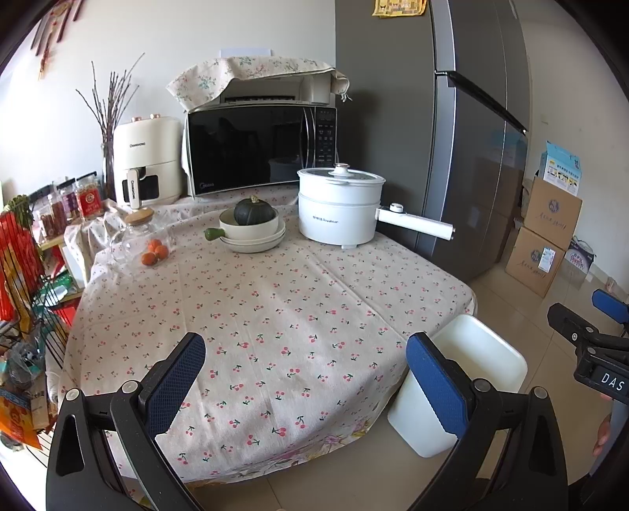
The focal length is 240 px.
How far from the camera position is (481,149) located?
0.575m

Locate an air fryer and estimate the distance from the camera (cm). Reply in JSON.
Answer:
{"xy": [148, 161], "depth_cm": 55.2}

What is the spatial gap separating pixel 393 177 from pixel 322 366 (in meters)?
0.680

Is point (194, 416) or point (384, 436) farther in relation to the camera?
point (384, 436)

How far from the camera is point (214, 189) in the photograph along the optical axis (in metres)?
0.623

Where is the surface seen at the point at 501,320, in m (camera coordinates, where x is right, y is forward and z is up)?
(0.865, 0.796, -0.246)

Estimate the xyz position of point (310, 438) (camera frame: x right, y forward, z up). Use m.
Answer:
(0.004, 0.262, -0.231)

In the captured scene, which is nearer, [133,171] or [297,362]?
[297,362]

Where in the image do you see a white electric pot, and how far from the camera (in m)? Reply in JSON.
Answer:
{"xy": [338, 204], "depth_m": 0.554}

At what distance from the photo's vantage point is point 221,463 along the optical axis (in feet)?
0.643

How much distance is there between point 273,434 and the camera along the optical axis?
23.5 cm

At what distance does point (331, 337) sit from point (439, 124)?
62.3 centimetres

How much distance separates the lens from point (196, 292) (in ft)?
1.450

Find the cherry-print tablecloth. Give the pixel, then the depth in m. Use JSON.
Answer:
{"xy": [275, 307], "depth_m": 0.417}

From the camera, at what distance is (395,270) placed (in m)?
0.527

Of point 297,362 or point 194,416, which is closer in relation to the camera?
point 194,416

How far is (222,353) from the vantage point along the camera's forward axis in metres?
0.324

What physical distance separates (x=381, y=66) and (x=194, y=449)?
42.28 inches

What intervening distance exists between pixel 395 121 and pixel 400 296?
1.928 feet

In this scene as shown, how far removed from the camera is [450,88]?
0.432 m

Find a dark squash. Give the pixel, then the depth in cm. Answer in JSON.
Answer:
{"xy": [253, 212], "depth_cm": 56.2}

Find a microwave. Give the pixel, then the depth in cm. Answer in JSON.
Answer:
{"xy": [260, 149], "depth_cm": 63.1}
